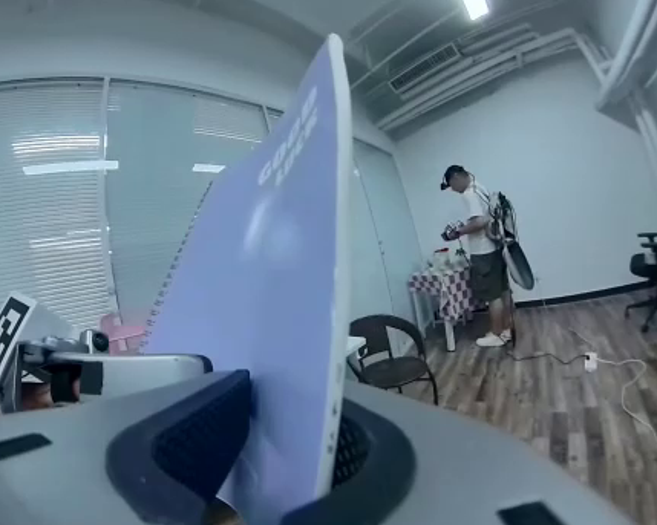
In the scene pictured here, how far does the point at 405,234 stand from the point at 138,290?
2786 mm

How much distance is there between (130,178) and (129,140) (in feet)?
0.76

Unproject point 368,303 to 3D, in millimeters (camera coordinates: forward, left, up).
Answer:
(2046, -351, -357)

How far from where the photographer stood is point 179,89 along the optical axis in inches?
40.69

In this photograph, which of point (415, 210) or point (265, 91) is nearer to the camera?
point (265, 91)

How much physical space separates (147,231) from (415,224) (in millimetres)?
3155

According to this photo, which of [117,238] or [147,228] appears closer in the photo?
[117,238]

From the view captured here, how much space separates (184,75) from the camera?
1.05m

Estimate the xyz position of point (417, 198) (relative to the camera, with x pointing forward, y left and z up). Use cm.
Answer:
(319.2, -124.9, 87.3)

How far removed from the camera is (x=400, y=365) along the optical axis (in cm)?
142.3

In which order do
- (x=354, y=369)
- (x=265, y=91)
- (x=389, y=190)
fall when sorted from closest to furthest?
(x=354, y=369) → (x=265, y=91) → (x=389, y=190)

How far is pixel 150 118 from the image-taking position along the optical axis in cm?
88.9

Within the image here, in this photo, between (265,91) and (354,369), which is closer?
(354,369)

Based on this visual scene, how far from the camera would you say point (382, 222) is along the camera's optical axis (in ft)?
8.17

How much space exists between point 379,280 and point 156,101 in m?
2.23

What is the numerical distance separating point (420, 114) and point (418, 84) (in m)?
0.43

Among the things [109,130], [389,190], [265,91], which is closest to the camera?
[109,130]

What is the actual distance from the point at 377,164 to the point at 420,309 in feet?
5.90

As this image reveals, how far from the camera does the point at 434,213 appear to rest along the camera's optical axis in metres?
3.07

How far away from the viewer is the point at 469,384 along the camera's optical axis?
1572 mm

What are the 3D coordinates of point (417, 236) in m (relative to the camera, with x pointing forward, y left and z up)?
(3.211, -1.225, 0.350)

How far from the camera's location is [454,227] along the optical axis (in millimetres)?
2200

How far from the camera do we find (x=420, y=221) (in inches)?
125.57
